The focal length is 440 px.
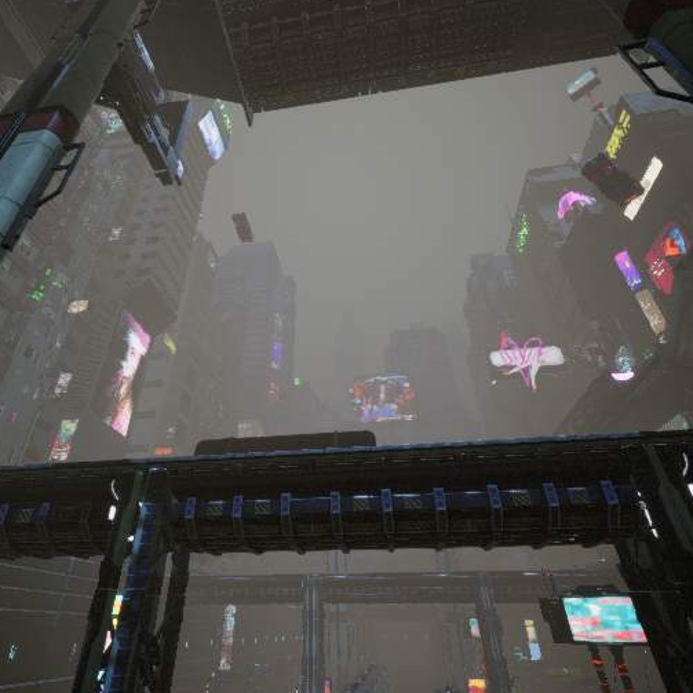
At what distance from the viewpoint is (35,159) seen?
30.6ft

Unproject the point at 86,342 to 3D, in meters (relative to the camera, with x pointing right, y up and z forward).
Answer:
(-31.25, 0.62, 50.24)

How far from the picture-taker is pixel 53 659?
84.6 feet

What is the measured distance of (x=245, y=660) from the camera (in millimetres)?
58560

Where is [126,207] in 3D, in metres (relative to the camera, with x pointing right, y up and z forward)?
(-32.92, 20.80, 61.40)

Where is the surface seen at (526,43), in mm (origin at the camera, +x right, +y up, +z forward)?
(7876, 13436, 19141)

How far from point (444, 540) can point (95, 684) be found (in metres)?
9.08

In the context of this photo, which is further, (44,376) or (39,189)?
(44,376)

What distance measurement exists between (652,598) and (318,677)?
3046 centimetres

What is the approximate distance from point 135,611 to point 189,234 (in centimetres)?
6595

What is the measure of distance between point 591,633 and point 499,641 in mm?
21209

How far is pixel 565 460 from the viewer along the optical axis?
1190 centimetres

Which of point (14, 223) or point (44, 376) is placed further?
point (44, 376)

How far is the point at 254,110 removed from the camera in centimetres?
2152

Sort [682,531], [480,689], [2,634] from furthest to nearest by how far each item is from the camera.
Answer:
[480,689]
[2,634]
[682,531]

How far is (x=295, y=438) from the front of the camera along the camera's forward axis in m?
19.0

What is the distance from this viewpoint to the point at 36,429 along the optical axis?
42307 mm

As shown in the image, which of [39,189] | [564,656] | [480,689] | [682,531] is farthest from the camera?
[480,689]

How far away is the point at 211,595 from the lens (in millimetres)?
38487

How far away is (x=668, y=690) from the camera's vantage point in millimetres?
11882

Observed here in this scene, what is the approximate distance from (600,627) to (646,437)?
979 cm

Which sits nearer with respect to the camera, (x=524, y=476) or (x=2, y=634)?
(x=524, y=476)

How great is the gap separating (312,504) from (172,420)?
73674 mm
